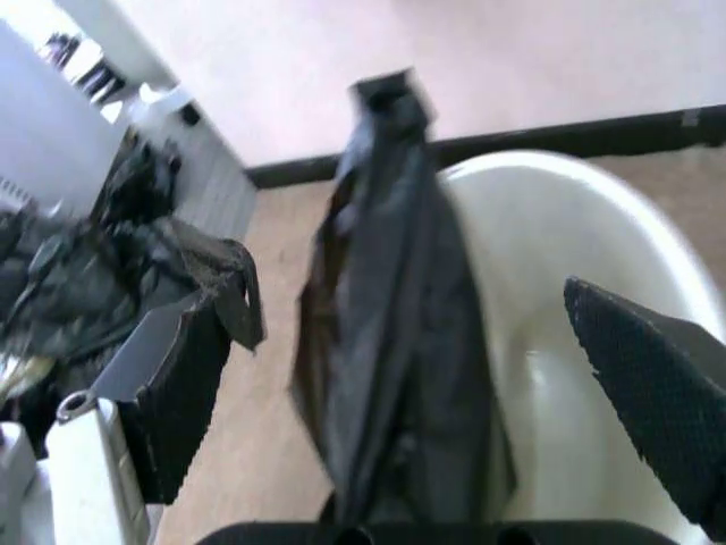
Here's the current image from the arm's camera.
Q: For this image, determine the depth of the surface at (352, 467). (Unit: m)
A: 0.245 m
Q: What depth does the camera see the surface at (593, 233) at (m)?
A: 0.286 m
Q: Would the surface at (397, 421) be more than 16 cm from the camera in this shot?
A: Yes
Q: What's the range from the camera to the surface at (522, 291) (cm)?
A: 38.9 cm
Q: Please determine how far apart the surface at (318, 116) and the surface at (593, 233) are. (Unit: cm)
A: 48.7 cm
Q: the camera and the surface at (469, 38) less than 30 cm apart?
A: No
